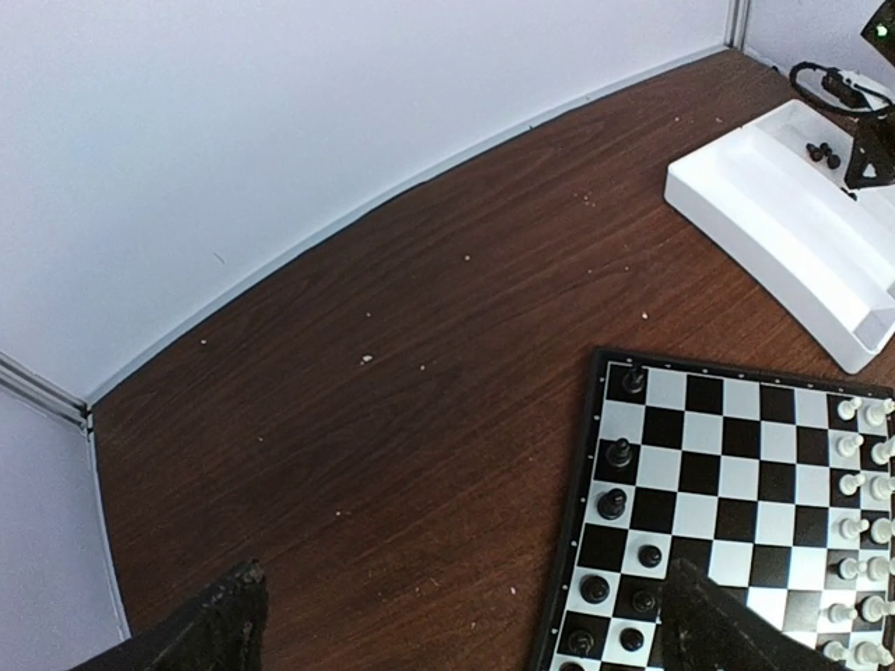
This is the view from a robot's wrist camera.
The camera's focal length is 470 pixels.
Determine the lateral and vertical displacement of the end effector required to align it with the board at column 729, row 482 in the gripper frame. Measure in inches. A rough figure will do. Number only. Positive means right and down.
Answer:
+8, +5
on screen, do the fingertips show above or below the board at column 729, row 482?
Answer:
below
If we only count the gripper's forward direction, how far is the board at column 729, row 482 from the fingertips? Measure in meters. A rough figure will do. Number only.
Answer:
0.17
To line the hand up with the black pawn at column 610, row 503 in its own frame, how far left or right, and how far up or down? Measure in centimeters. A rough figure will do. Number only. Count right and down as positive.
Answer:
+10, +14
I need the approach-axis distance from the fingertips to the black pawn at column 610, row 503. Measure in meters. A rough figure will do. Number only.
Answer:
0.17
